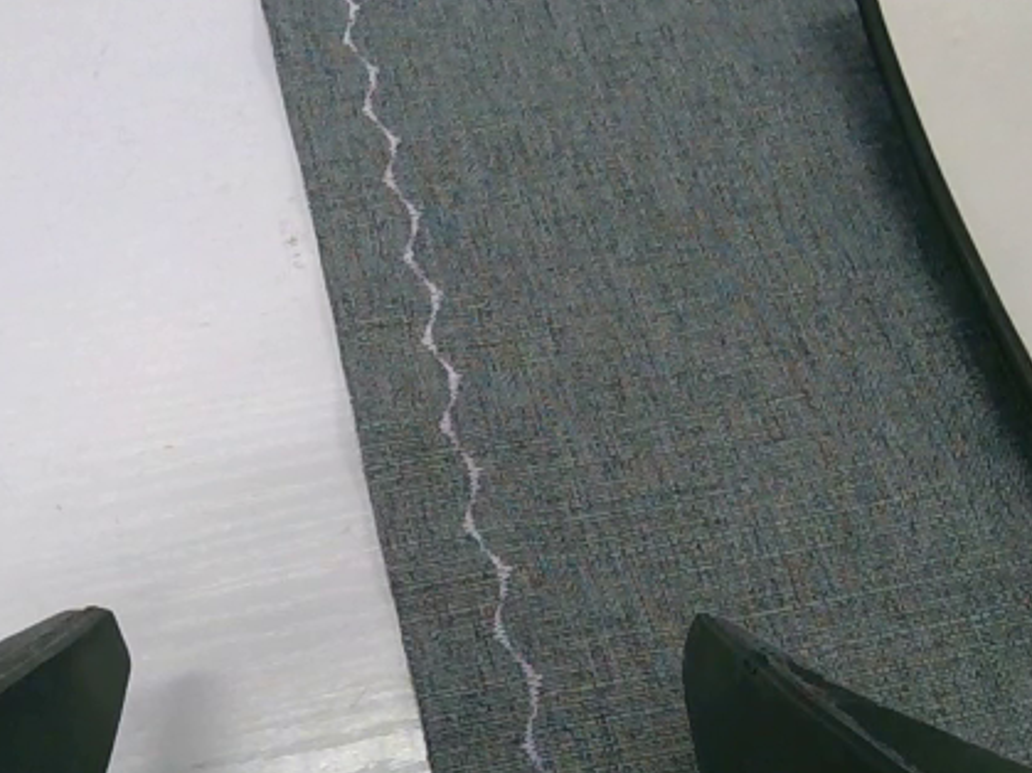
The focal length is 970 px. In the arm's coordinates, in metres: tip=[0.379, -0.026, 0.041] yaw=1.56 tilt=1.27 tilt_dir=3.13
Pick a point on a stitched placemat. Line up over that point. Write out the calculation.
Stitched placemat: at (673, 360)
Where the gripper would land: (404, 676)
Error right in the image ≈ 0.056 m
Error up in the image ≈ 0.069 m
Image right, in the arm's axes = (cos(yaw), sin(yaw)) = (cos(1.56), sin(1.56)) = (0.011, 1.000)
Image up, in the arm's axes = (-sin(yaw), cos(yaw)) = (-1.000, 0.011)
Move = error right · image right + error up · image up = 0.056 · (0.011, 1.000) + 0.069 · (-1.000, 0.011) = (-0.068, 0.057) m
Target = tip + move = (0.379, -0.026) + (-0.068, 0.057) = (0.311, 0.031) m
Distance to move = √((-0.068)² + 0.057²) = 0.089 m
Already lined up (within 0.02 m)? 0.089 ≥ 0.02, so no
